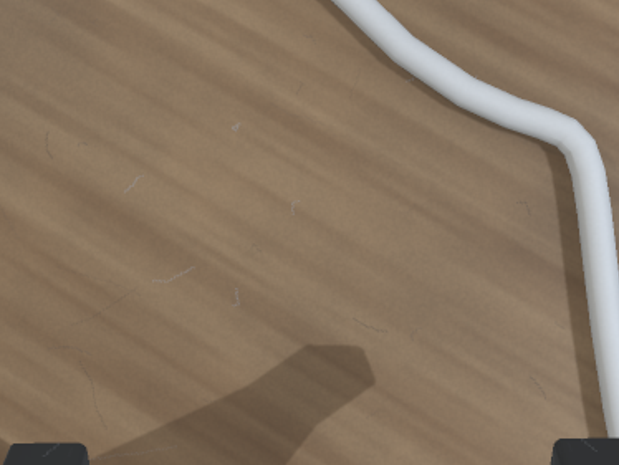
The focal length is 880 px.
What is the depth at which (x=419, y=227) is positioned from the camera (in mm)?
186

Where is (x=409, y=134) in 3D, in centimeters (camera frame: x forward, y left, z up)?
(18.6, -2.1, 2.1)

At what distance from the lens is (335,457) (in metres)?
0.188

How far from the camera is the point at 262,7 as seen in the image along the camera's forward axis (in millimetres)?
191

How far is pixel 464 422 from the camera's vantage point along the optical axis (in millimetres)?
184

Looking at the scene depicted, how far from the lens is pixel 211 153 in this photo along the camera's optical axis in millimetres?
192

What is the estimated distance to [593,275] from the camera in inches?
6.89

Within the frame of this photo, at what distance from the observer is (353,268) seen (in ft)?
0.616

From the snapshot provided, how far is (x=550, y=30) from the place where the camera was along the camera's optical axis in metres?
0.183

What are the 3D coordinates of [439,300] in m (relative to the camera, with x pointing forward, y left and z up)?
(0.185, -0.027, -0.014)

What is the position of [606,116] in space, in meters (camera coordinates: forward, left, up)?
(0.181, -0.062, 0.024)

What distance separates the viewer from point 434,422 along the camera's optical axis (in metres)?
0.185
